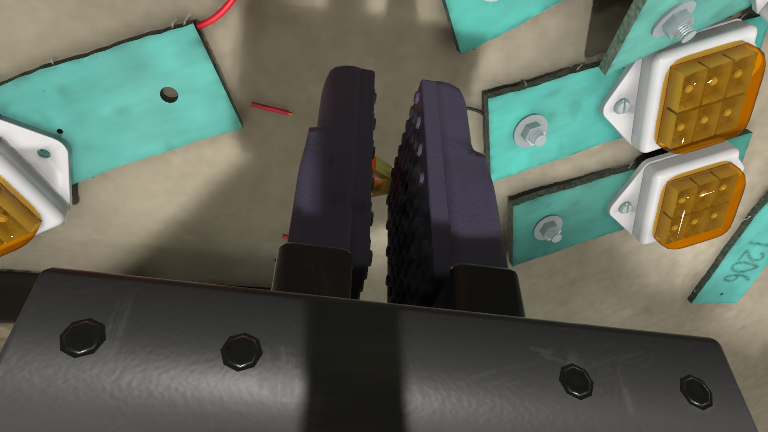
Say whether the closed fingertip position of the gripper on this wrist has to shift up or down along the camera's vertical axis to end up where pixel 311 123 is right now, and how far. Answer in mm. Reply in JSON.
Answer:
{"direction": "up", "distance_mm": 22}

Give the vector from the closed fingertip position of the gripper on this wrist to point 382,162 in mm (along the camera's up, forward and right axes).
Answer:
(-6, 7, 0)

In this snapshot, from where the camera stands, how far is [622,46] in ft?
0.69

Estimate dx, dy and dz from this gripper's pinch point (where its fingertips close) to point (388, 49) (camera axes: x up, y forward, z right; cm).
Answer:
(5.2, 9.3, 0.2)

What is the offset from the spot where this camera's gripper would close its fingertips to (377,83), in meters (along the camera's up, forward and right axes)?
(0.039, 0.102, -0.002)

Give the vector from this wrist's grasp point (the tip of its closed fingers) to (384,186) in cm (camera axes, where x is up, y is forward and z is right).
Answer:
(-1.2, 0.9, 0.1)

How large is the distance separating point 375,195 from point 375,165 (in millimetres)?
10

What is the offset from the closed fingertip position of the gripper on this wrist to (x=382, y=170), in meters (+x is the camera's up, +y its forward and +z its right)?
(-0.008, 0.006, 0.000)

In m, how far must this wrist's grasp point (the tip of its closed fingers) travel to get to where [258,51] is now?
0.11

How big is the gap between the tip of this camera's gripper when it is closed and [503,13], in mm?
118

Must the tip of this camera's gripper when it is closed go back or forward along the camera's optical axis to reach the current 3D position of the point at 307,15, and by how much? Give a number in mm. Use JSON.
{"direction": "forward", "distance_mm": 77}

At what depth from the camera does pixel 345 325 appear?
0.218 feet

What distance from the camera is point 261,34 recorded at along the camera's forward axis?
208mm

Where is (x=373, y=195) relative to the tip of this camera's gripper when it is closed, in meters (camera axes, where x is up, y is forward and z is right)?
(-0.015, 0.011, -0.002)

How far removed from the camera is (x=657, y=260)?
0.36 m

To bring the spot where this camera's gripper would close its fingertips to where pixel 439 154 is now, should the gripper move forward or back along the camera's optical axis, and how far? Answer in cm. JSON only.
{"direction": "back", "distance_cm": 2.9}

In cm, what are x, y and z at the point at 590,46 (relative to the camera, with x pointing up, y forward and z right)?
(8.0, 24.4, 9.8)

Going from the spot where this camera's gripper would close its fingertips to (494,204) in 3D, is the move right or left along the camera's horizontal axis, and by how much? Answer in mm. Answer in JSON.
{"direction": "right", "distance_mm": 21}
